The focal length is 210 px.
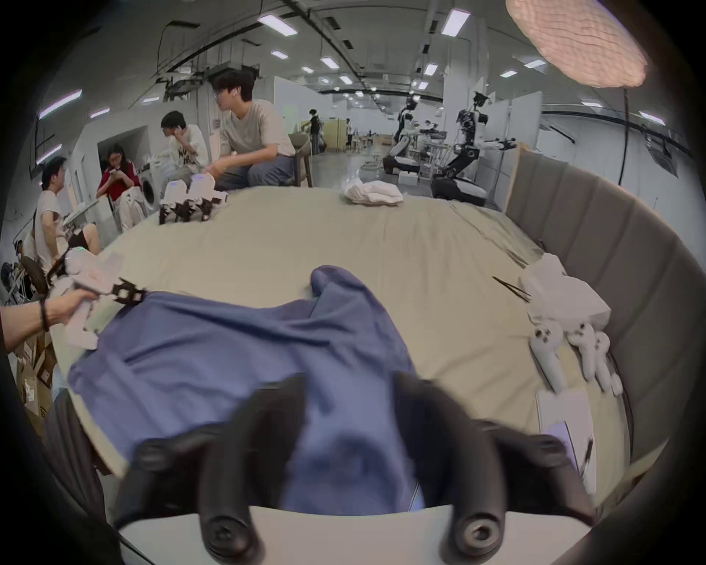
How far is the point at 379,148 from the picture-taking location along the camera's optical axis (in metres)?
5.73

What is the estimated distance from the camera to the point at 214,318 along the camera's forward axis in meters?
0.29

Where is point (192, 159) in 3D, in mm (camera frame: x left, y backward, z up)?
(1478, -1324, 1142)

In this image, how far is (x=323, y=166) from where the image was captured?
4.23 meters

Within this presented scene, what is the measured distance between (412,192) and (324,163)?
2848mm

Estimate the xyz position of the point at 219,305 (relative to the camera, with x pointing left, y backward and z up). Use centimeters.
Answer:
(23.9, -32.3, -3.9)

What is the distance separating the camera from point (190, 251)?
0.46 m

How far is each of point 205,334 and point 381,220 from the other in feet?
1.80

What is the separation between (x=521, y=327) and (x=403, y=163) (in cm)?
376.7

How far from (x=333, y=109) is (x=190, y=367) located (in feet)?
24.39

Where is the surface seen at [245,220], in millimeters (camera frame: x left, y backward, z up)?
(356, -613, 206)

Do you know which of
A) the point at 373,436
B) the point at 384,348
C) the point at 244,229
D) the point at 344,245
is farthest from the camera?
the point at 244,229

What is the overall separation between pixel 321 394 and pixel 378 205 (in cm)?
67.2

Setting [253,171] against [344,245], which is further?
[253,171]

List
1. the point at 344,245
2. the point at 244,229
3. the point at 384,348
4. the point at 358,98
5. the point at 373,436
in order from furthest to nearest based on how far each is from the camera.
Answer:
the point at 358,98, the point at 244,229, the point at 344,245, the point at 384,348, the point at 373,436

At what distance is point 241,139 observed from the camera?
0.99 meters

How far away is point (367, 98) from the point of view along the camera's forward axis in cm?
488.1

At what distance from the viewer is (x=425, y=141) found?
10.001ft

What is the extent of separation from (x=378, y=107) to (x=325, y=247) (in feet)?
23.50

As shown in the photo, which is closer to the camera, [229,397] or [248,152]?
[229,397]

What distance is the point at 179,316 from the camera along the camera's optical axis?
0.29 meters

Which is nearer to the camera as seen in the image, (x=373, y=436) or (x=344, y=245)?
(x=373, y=436)

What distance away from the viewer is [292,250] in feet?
1.55
